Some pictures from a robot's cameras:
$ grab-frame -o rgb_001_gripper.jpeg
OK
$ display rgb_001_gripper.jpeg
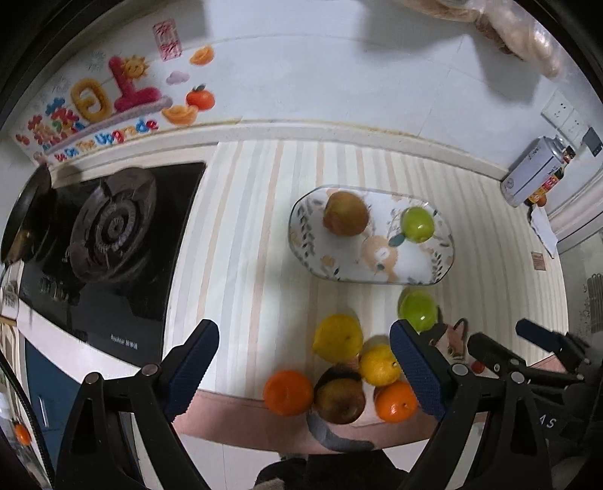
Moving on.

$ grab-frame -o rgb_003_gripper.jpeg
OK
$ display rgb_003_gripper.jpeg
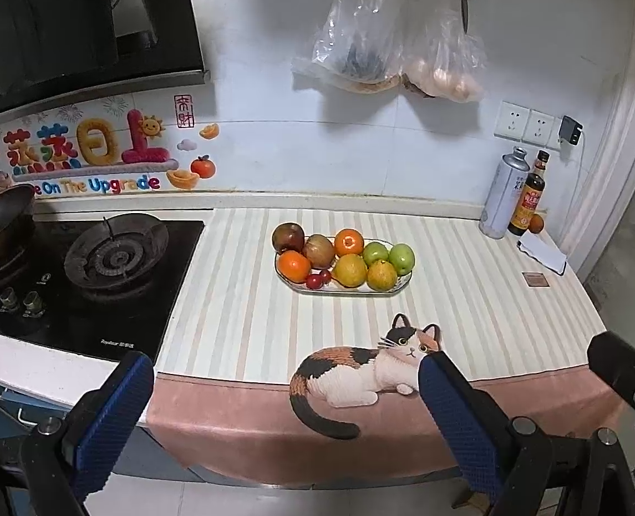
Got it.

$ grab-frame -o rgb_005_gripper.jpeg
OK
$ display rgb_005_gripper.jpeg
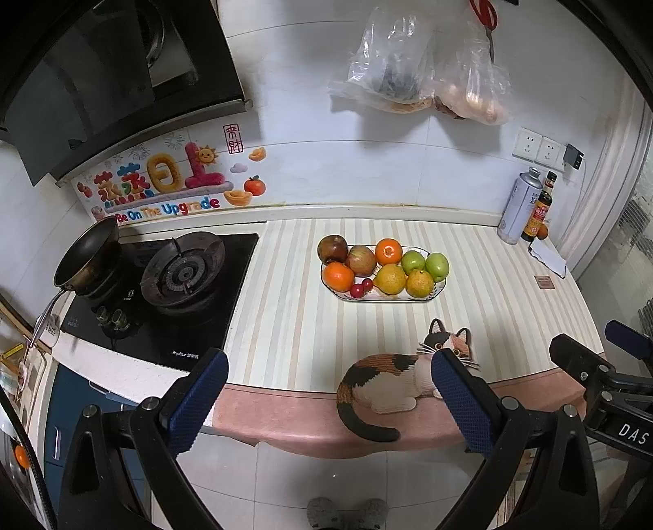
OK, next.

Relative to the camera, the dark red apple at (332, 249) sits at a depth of 519 millimetres.
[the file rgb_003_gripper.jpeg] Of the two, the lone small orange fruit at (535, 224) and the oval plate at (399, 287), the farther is the lone small orange fruit.
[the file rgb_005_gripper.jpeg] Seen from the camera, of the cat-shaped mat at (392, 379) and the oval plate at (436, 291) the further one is the oval plate.
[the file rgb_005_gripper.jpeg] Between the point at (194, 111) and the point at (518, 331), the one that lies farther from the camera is the point at (518, 331).
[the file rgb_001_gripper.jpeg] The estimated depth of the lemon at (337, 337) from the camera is 257 millimetres.
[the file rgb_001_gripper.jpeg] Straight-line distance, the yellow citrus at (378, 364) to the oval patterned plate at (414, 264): 175 millimetres.
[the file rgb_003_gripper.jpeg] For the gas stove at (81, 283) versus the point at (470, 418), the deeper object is the gas stove at (81, 283).
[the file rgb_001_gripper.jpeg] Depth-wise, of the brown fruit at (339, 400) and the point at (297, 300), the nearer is the brown fruit at (339, 400).
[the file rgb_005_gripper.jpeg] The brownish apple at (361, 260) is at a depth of 519 millimetres.
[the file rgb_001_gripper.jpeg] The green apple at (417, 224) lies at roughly 323 millimetres from the camera.
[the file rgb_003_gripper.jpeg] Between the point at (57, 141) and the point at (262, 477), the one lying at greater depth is the point at (57, 141).
